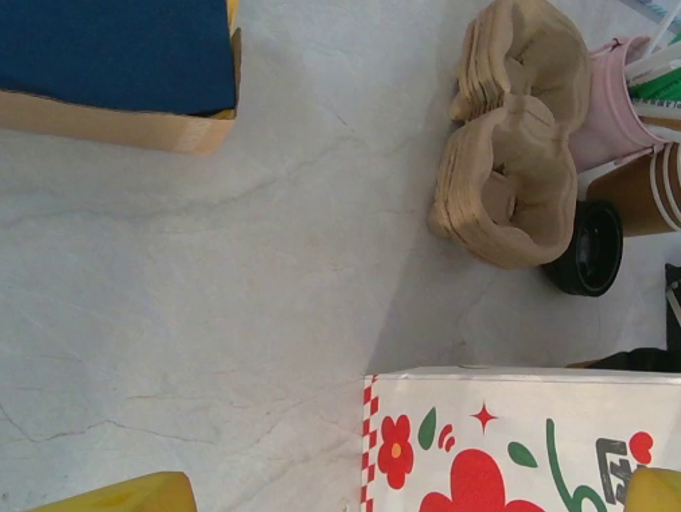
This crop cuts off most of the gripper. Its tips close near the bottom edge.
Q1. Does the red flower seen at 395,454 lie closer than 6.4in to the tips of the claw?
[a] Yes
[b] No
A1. [b] No

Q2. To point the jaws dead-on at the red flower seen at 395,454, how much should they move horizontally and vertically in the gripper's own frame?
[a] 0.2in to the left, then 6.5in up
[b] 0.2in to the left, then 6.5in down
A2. [b] 0.2in to the left, then 6.5in down

